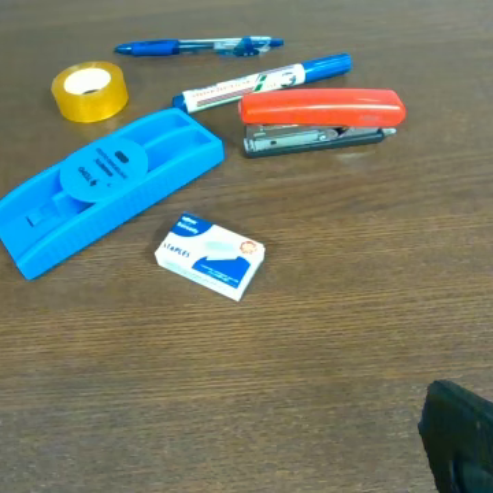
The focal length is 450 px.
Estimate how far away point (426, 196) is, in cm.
26.6
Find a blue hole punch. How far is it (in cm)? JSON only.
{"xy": [66, 207], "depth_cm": 25.6}
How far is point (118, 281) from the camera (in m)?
0.25
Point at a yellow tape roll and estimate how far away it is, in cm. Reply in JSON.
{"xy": [91, 93], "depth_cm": 32.2}
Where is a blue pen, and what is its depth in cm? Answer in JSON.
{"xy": [252, 45], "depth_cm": 36.6}
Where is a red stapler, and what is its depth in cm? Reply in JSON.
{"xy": [300, 121], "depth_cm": 27.3}
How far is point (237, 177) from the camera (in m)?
0.29
